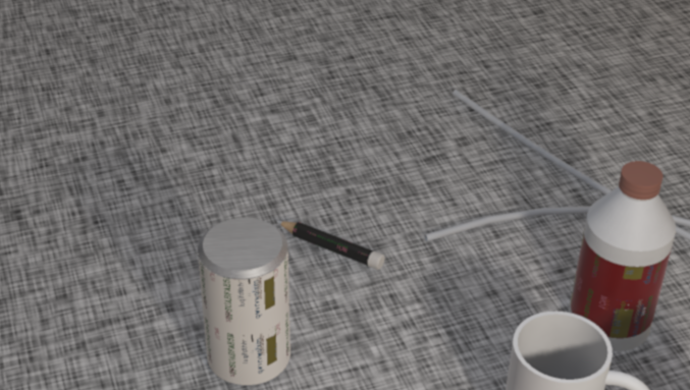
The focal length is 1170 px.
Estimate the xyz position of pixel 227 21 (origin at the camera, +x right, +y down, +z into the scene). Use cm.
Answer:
(-13.3, -19.6, 132.2)

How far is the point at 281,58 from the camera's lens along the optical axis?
1265 millimetres

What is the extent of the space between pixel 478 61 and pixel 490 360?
0.435m

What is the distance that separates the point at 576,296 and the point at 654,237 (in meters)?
0.093

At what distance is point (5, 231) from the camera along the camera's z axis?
3.413 feet

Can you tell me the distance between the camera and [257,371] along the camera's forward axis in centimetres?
89.1

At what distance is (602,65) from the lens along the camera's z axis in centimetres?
126.2

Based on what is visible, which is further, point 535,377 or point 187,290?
point 187,290

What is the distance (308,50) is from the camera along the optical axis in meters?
1.278

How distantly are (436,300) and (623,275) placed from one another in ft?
0.540

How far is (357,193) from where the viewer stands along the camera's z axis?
1088 millimetres

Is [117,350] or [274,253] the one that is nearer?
[274,253]

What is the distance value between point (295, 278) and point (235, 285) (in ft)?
0.561

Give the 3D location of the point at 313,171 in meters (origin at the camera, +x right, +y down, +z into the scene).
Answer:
(-0.030, -0.022, 1.113)

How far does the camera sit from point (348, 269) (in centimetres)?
100.9

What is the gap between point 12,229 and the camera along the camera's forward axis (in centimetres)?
104.2

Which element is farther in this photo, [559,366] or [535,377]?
[559,366]
